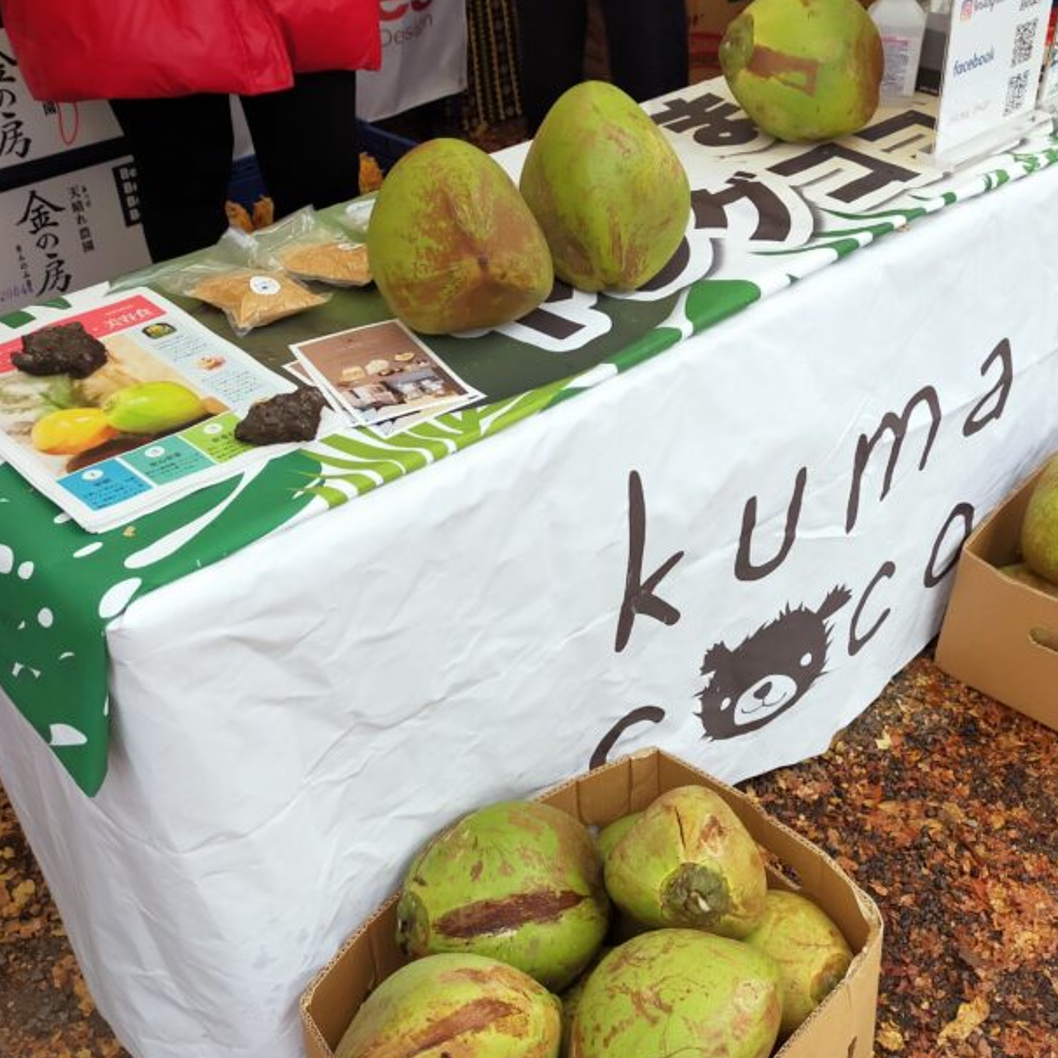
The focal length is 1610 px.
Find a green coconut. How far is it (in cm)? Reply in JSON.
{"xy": [670, 1037], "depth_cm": 138.7}
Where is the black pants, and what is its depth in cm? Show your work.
Position in the image: (207, 156)
Opposite edges: (139, 180), (355, 125)
Size in pixels = √((355 − 139)² + (180 − 125)²) = 223 px
True size ≈ 30.2 cm
Depth = focal length × true size ÷ size in pixels = 1610 × 30.2 ÷ 223 = 218.0 cm
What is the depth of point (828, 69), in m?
1.79
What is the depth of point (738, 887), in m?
1.50
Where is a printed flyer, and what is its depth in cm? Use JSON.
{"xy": [112, 404], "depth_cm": 142.9}
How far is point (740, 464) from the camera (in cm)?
166.4
